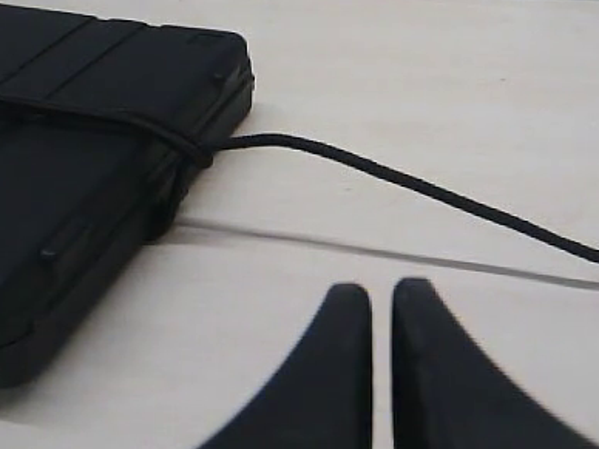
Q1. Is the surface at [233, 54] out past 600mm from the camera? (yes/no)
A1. No.

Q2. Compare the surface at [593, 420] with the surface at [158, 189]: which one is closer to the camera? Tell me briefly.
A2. the surface at [593, 420]

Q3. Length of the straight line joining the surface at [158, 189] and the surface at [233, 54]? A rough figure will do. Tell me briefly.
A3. Roughly 109mm.

